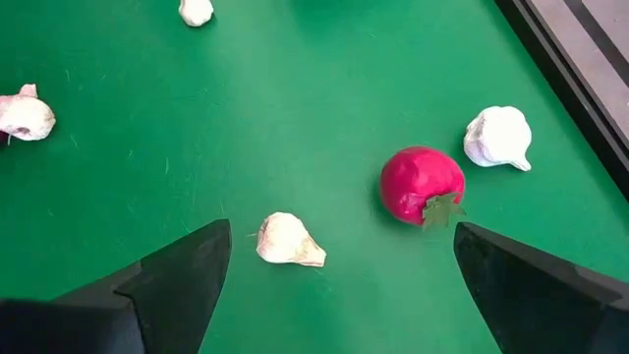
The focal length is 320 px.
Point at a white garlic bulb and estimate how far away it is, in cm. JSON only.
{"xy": [27, 116], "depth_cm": 29.9}
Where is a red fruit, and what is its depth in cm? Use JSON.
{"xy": [423, 178], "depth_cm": 24.8}
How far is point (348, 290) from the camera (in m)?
0.287
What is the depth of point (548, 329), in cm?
7.0
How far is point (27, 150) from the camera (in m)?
0.318
